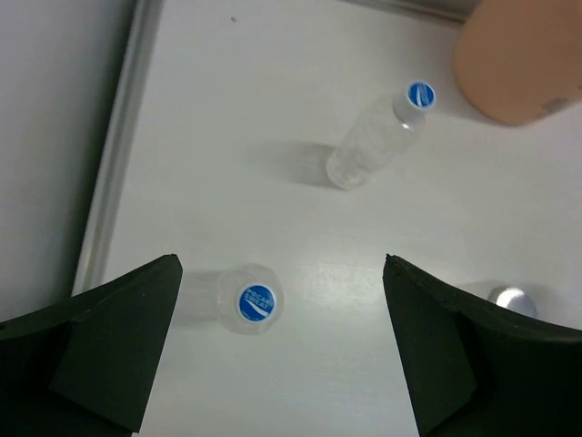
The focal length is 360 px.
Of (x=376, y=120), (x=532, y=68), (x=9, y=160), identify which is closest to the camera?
(x=376, y=120)

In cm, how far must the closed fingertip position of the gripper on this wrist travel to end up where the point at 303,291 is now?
33.0

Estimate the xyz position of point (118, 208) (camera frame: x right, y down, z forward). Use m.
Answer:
(-0.223, -0.014, 0.449)

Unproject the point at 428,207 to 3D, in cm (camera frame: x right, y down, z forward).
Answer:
(20.0, -1.7, 52.8)

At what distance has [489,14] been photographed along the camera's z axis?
0.490m

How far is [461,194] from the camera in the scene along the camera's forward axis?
0.543 m

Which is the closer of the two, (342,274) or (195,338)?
(195,338)

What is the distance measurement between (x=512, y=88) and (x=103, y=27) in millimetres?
625

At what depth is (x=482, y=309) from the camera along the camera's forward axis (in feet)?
0.281

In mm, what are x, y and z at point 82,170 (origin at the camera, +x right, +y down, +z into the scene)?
(-319, -72, 531)

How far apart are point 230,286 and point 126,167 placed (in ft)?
0.675

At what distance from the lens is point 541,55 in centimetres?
44.0

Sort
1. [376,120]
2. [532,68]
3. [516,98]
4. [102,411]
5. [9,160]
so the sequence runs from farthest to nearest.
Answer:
1. [516,98]
2. [532,68]
3. [9,160]
4. [376,120]
5. [102,411]

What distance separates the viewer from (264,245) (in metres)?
0.473

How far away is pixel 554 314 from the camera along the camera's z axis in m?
0.527

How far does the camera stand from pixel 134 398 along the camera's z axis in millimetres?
108

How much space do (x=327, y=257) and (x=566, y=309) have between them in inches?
14.96

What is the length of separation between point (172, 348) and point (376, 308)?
0.266 meters

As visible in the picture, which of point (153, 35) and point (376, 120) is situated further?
point (153, 35)

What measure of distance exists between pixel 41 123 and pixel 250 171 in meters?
0.268

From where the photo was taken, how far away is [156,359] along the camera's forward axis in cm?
12.7

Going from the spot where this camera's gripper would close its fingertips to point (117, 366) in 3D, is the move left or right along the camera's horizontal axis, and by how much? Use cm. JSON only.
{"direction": "left", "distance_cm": 4.2}

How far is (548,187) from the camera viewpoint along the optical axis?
0.575 m

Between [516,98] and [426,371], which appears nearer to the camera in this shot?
[426,371]

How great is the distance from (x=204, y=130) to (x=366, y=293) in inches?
12.40

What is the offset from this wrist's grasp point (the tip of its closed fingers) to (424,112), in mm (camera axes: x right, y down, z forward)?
(123, -114, 169)

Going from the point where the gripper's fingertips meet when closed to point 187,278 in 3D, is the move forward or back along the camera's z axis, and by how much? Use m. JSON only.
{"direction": "forward", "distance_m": 0.298}
